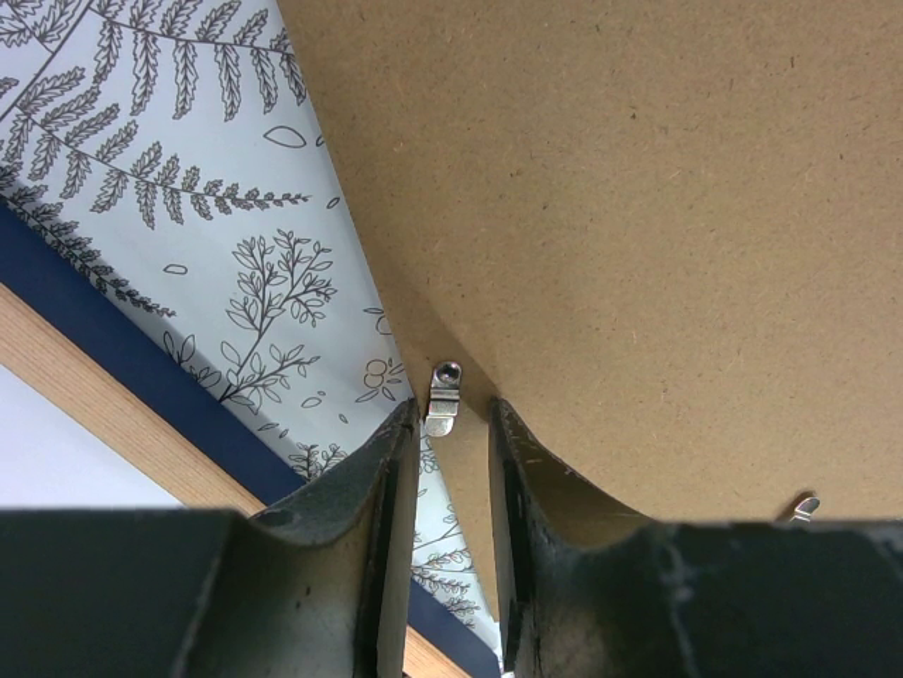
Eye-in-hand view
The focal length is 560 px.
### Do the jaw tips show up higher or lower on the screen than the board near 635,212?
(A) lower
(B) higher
A

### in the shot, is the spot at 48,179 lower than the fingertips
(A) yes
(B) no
B

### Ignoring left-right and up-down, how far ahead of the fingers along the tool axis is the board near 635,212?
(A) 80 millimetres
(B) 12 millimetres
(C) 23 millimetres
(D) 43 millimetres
C

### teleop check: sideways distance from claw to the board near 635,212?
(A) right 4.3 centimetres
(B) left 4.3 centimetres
A

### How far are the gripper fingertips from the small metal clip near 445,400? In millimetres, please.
5 millimetres

